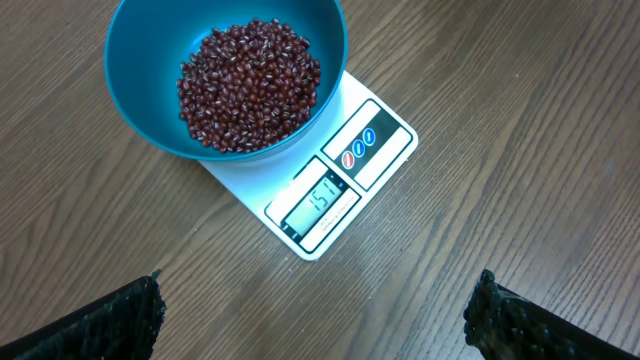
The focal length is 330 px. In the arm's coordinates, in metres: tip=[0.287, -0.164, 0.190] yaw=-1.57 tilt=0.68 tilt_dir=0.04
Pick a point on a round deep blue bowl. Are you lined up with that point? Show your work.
Round deep blue bowl: at (158, 29)
Going straight down, the gripper lands at: (327, 268)
Error right in the image ≈ -0.134 m
Error up in the image ≈ 0.185 m
Image right, in the arm's axes = (cos(yaw), sin(yaw)) = (cos(-1.57), sin(-1.57)) = (0.001, -1.000)
Image up, in the arm's axes = (-sin(yaw), cos(yaw)) = (1.000, 0.001)
Move = error right × image right + error up × image up = -0.134 × (0.001, -1.000) + 0.185 × (1.000, 0.001) = (0.185, 0.134) m
New position = tip + move = (0.287, -0.164) + (0.185, 0.134) = (0.472, -0.030) m
Length of the move = √(0.185² + 0.134²) = 0.228 m
Lined up (within 0.02 m)? 0.228 ≥ 0.02, so no
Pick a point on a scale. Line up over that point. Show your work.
Scale: at (305, 188)
Going straight down, the gripper lands at: (327, 268)
Error right in the image ≈ -0.019 m
Error up in the image ≈ 0.068 m
Image right, in the arm's axes = (cos(yaw), sin(yaw)) = (cos(-1.57), sin(-1.57)) = (0.001, -1.000)
Image up, in the arm's axes = (-sin(yaw), cos(yaw)) = (1.000, 0.001)
Move = error right × image right + error up × image up = -0.019 × (0.001, -1.000) + 0.068 × (1.000, 0.001) = (0.068, 0.019) m
New position = tip + move = (0.287, -0.164) + (0.068, 0.019) = (0.355, -0.145) m
Length of the move = √(0.068² + 0.019²) = 0.071 m
Lined up already (within 0.02 m)? 0.071 ≥ 0.02, so no
